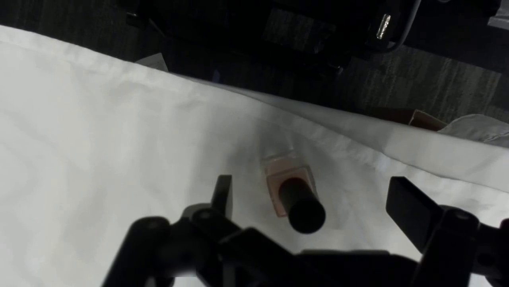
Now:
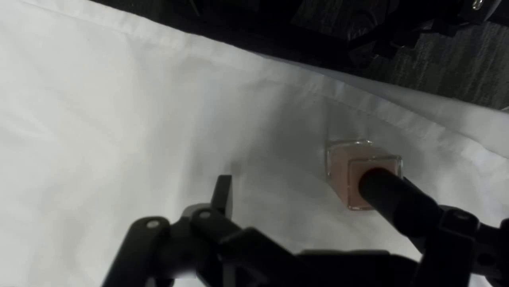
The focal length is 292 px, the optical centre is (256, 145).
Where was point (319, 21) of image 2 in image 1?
[293, 38]
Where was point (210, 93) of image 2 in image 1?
[146, 113]
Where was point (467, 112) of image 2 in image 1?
[370, 125]
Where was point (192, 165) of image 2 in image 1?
[132, 176]
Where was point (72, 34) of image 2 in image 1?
[21, 63]
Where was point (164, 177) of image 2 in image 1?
[107, 187]
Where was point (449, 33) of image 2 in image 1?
[365, 57]
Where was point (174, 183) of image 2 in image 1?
[116, 193]
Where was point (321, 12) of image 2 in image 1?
[294, 30]
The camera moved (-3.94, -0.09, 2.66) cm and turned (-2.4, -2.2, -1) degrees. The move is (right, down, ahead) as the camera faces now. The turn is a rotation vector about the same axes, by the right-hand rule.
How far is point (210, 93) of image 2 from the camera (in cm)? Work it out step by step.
Match in image 1: (146, 113)
Lens distortion: small
Without the rotation = (146, 113) rotated by (2.4, 2.2, 1) degrees = (159, 99)
Disparity in x = 159 - 210 = -51 px
Pixels from centre = 159 - 256 = -97 px
Depth = (focal length × move right - pixels from centre × move ahead) / disparity = (292 × (-3.94) - (-97) × 2.66) / (-51) = (-1150.48 - (-258.02)) / (-51) = -892.46 / (-51) = 17.5 cm
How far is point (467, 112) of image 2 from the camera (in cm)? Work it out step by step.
Match in image 1: (370, 125)
Lens distortion: small
Without the rotation = (370, 125) rotated by (2.4, 2.2, 1) degrees = (384, 114)
Disparity in x = 384 - 467 = -83 px
Pixels from centre = 384 - 256 = 128 px
Depth = (focal length × move right - pixels from centre × move ahead) / disparity = (292 × (-3.94) - 128 × 2.66) / (-83) = (-1150.48 - 340.48) / (-83) = -1490.96 / (-83) = 18.0 cm
